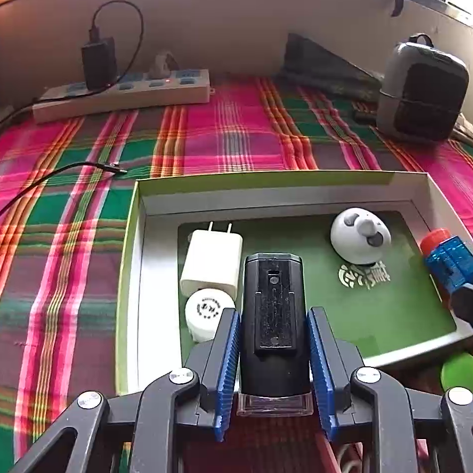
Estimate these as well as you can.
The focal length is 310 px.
If I poke the white-and-grey dome on its left side, will it slide toward the centre of the photo? no
Which way, right or left in the camera's view, would the white-and-grey dome move if kicked on the side turned away from the white charger? left
